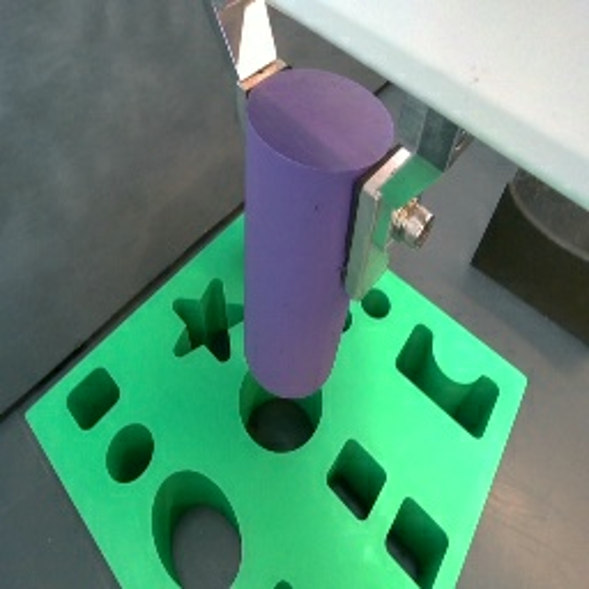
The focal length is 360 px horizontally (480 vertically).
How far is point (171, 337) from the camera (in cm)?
24.7
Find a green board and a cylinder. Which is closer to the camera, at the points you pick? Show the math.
Green board: at (415, 417), depth: about 22.5 cm
Cylinder: at (309, 134), depth: about 12.3 cm
Depths: 12.3 < 22.5
Answer: cylinder
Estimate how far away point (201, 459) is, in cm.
20.7
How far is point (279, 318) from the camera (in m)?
0.160
